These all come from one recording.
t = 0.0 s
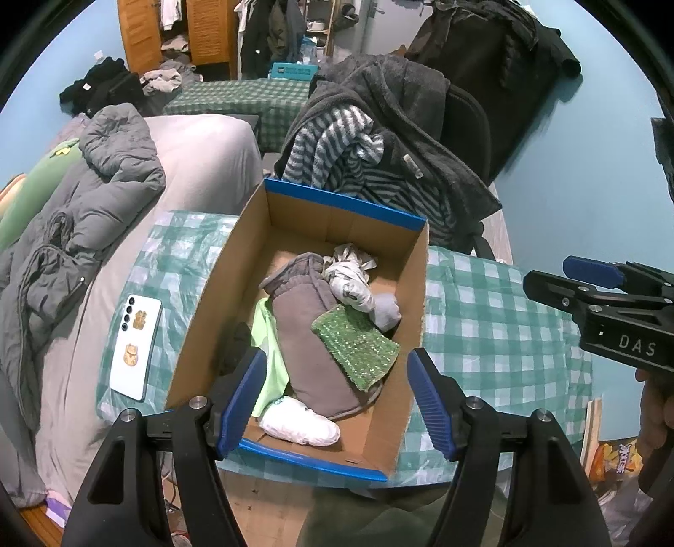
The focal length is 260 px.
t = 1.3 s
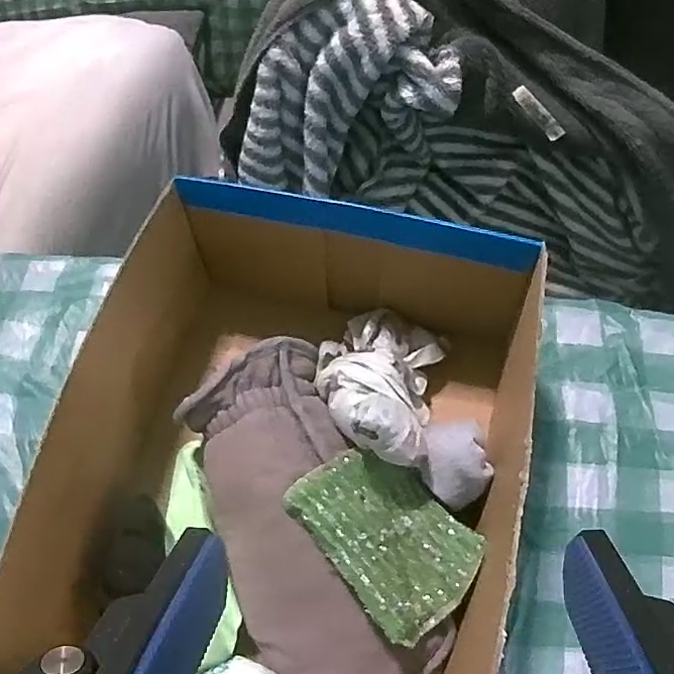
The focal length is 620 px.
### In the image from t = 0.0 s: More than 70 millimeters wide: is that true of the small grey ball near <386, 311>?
No

